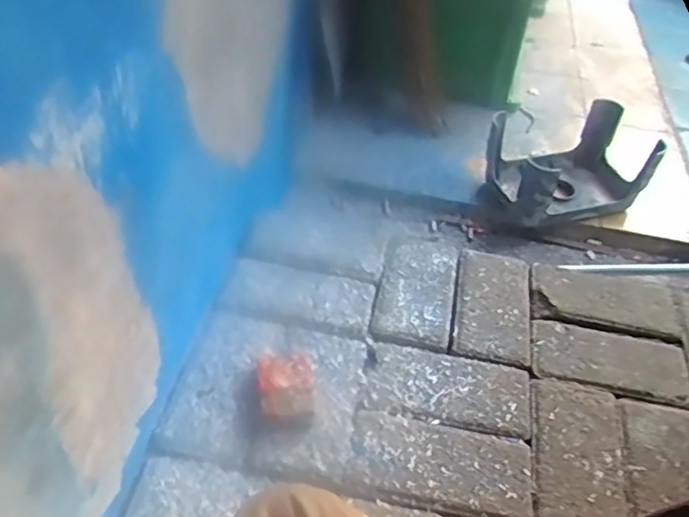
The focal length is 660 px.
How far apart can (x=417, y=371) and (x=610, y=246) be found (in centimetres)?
60.6

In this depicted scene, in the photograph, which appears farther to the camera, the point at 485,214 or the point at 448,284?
the point at 485,214

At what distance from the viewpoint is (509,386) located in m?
0.825

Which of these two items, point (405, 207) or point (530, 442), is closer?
point (530, 442)

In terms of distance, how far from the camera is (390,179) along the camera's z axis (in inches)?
48.96

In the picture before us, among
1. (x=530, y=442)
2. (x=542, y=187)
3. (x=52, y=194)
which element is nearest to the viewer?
(x=52, y=194)

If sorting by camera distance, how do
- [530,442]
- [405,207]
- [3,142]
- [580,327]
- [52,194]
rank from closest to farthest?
[3,142], [52,194], [530,442], [580,327], [405,207]

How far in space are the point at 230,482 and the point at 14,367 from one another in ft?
1.017

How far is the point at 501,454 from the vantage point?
758mm

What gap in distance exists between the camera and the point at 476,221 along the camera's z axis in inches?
48.95

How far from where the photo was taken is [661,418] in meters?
0.822

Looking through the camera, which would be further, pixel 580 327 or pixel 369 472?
pixel 580 327

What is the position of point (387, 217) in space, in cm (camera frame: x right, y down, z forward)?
(8.0, -7.6, 121.1)

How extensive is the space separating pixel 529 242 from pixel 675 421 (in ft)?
1.551

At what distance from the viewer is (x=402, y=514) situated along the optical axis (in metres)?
0.698

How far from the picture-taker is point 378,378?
0.812m

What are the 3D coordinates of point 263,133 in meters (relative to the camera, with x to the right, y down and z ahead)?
(-0.145, -0.222, 1.168)

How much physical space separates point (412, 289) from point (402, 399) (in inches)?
7.37

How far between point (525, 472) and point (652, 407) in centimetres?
21.3

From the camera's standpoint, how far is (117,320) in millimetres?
604

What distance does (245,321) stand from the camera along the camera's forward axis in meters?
0.842

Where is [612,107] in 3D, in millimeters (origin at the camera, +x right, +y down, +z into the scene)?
(522, -294, 1275)

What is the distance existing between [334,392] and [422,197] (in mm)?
572
